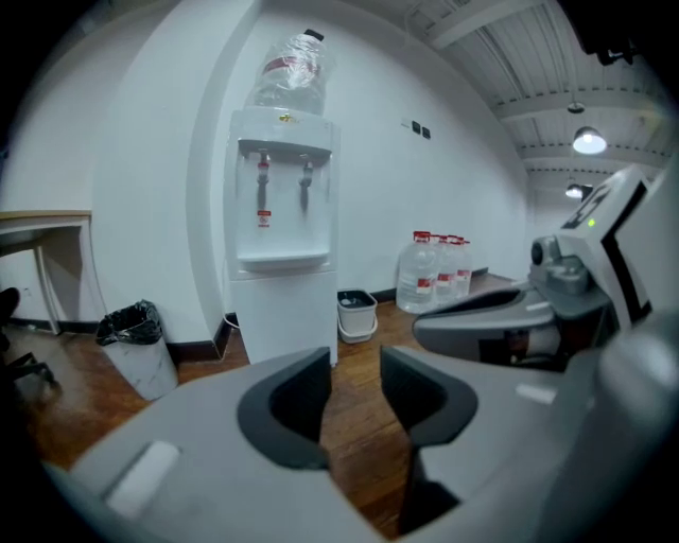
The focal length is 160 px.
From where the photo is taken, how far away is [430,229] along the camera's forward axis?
1149mm

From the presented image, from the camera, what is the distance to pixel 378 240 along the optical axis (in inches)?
38.41

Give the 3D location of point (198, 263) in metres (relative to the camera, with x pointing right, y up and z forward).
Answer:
(-0.535, 0.027, 0.472)

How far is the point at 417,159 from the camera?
976mm

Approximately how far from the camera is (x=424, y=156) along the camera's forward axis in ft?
3.269

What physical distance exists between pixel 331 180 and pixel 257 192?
19.5 cm

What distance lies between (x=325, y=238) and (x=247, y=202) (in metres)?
0.222

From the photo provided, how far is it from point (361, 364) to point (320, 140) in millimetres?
747

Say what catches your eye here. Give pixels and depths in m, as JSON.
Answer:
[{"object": "door", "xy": [285, 313], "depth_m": 0.422}]

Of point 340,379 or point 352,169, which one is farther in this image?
point 352,169

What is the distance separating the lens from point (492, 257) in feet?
5.920

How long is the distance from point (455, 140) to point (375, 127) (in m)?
0.996

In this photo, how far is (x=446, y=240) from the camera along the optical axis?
1037mm

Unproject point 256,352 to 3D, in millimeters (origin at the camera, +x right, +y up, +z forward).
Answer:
(-256, -240, 404)

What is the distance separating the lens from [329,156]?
1.241ft

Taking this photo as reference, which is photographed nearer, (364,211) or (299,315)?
(299,315)

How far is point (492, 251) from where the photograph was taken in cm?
177.6

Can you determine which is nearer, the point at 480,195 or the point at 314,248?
the point at 314,248
